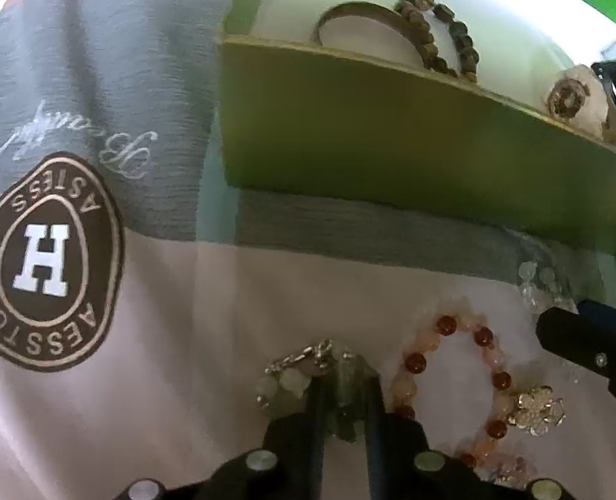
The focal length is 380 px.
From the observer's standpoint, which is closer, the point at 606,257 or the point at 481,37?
the point at 606,257

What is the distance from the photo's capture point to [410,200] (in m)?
0.14

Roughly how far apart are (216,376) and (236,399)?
1.0cm

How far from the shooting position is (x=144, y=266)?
0.13 meters

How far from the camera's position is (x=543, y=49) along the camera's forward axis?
207mm

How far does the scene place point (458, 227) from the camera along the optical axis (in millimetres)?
150

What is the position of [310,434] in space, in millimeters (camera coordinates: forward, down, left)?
(87, 45, 0)

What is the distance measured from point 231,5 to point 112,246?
0.09m

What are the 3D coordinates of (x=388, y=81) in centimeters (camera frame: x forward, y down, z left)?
(7.9, -3.8, -1.7)

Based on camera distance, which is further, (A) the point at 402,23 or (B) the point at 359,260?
(A) the point at 402,23

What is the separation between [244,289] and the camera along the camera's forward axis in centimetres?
13.0

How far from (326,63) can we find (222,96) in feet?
0.09

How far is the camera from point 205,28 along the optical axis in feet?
0.54

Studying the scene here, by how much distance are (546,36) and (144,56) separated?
0.885 feet

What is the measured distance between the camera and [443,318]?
0.14 metres

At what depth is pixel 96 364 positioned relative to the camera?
114 millimetres

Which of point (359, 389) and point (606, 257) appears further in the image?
point (606, 257)
